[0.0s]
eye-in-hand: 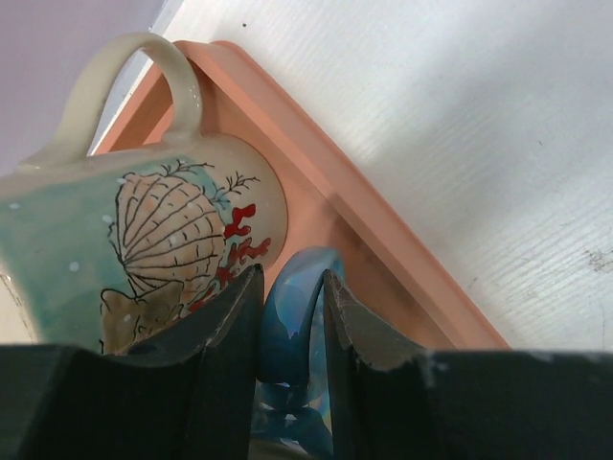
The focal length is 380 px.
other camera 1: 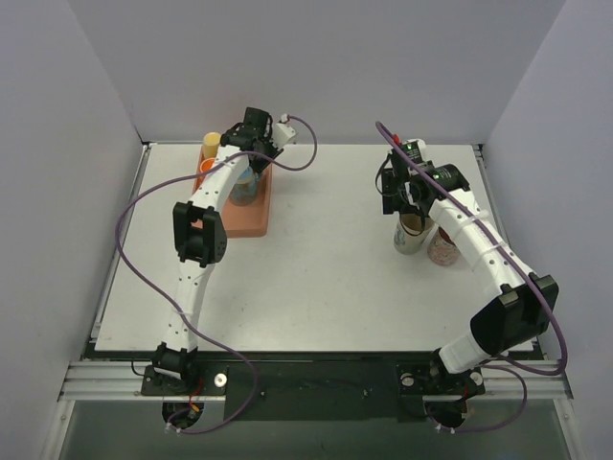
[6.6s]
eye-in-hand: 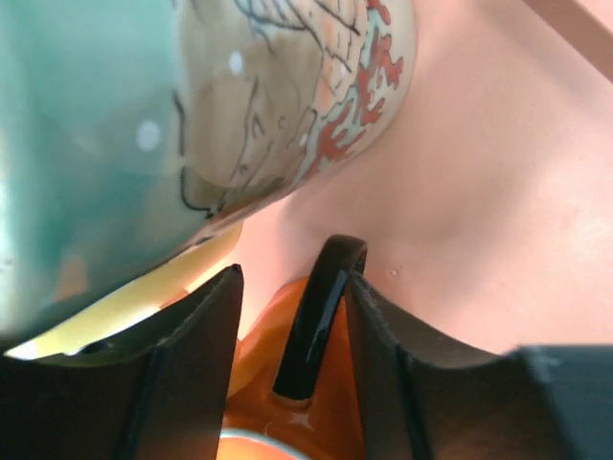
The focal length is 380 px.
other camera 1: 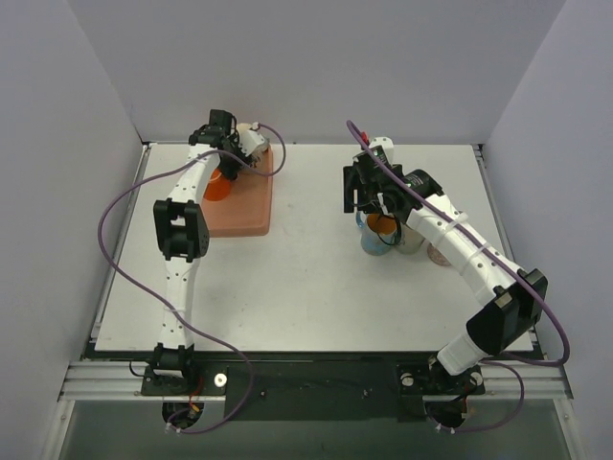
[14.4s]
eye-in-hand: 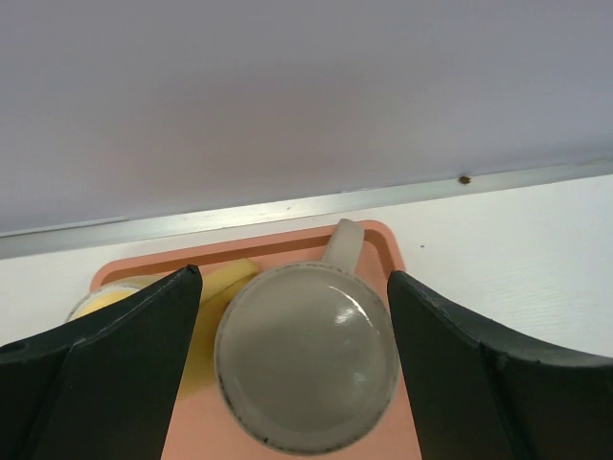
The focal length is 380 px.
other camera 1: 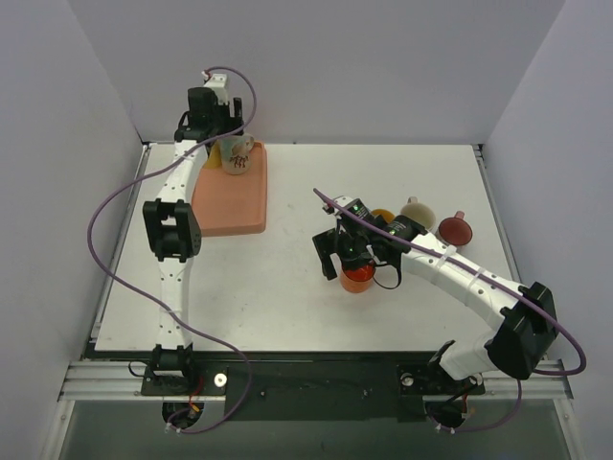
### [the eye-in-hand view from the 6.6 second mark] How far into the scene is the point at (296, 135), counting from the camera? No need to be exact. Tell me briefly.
Somewhere near 7 centimeters.

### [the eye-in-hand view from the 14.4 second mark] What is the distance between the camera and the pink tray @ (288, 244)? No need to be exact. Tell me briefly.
Roughly 29 centimeters from the viewpoint.

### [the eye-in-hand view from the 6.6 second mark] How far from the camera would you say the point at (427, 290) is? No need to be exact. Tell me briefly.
It's roughly 17 centimeters from the lens.

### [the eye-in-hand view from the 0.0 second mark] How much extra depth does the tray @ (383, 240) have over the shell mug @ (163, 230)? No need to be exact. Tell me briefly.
Around 5 centimeters, I think.

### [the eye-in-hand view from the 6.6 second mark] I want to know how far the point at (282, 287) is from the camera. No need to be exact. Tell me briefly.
20 centimeters, roughly.

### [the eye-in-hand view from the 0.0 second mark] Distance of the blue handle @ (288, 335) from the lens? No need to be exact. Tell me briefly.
That's 12 centimeters.

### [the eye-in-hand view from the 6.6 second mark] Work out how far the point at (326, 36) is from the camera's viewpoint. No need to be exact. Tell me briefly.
Maybe 7 centimeters.

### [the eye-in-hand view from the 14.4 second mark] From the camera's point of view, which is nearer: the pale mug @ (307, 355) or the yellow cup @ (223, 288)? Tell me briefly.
That's the pale mug.

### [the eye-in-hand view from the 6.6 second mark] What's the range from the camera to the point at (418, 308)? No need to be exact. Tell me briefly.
About 18 centimeters.

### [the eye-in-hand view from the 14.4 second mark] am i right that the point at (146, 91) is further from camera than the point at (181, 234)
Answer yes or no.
no

